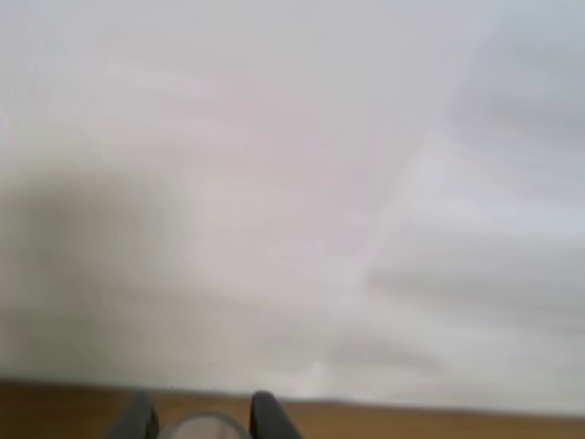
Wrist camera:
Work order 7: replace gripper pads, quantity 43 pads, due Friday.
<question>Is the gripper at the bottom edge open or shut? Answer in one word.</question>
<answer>Open</answer>
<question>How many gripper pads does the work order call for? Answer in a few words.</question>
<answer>43 pads</answer>
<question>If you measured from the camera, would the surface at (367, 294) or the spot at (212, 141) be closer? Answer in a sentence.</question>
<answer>Out of the surface at (367, 294) and the spot at (212, 141), closest to the camera is the spot at (212, 141).</answer>
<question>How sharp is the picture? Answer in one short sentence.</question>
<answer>The picture is blurry, with little fine detail visible.</answer>
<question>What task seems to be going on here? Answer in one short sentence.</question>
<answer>A gripper seems to be near a large pale surface, but the exact task isn't clear.</answer>
